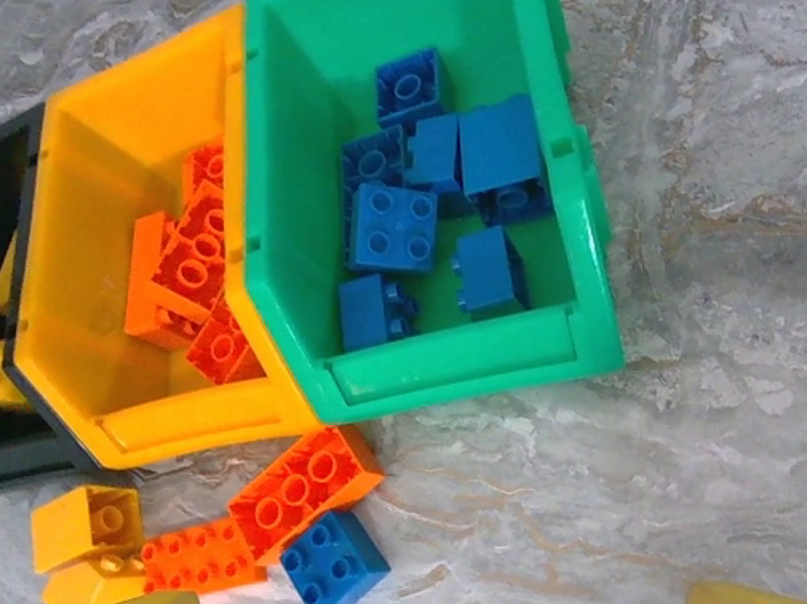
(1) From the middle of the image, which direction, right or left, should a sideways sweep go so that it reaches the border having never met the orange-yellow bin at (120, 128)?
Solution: right
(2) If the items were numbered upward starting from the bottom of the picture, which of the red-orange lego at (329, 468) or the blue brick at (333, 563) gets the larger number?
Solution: the red-orange lego
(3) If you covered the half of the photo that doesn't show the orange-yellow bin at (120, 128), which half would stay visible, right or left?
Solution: left
